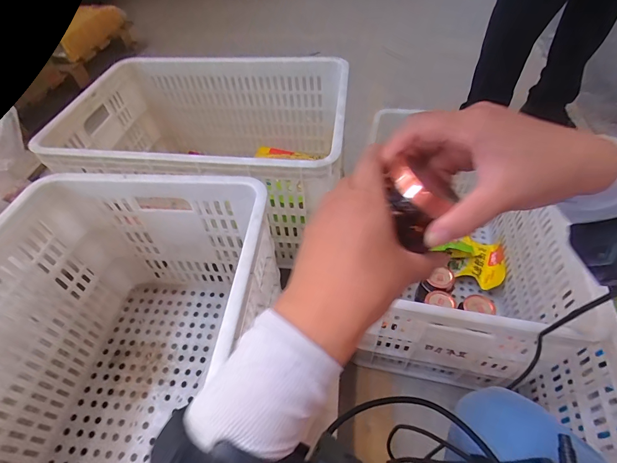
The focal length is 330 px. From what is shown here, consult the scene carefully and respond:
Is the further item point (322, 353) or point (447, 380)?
point (447, 380)

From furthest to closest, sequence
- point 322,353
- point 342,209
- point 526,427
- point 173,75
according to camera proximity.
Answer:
point 173,75, point 526,427, point 342,209, point 322,353

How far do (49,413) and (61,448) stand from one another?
0.192 ft

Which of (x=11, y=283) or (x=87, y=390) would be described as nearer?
(x=11, y=283)

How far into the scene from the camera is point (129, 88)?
0.82 metres

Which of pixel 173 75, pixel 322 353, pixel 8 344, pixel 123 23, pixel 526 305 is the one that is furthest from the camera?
pixel 123 23

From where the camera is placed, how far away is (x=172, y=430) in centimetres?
16.0

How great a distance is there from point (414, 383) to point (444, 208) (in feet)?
2.00

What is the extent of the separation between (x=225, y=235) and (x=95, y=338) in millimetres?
324

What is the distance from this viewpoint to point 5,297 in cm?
45.3

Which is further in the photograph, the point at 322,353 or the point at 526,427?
the point at 526,427

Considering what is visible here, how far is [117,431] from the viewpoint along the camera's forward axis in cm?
53.8

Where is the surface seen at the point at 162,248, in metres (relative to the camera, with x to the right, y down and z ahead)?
(-0.277, 0.032, 0.629)

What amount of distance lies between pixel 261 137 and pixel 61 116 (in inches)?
17.75

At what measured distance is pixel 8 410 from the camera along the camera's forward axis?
1.518 feet

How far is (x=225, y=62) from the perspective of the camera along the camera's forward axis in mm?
778

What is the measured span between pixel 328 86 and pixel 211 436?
769 millimetres

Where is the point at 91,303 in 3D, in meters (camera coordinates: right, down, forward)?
(-0.398, 0.133, 0.610)

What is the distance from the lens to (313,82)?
0.79m

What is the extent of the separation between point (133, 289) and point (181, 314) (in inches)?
5.46

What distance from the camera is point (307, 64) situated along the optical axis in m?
0.75

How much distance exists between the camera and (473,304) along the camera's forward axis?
0.67 metres

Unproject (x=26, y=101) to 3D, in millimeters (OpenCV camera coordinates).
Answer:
(-1185, -547, 1399)
